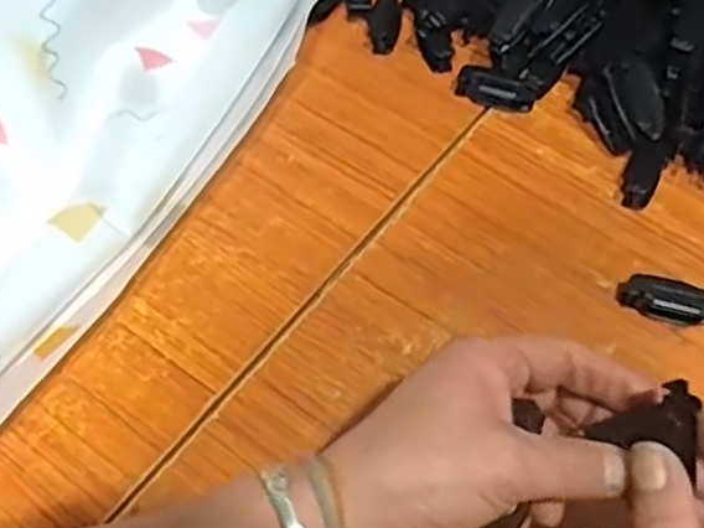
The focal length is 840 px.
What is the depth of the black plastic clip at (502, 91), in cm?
52.5
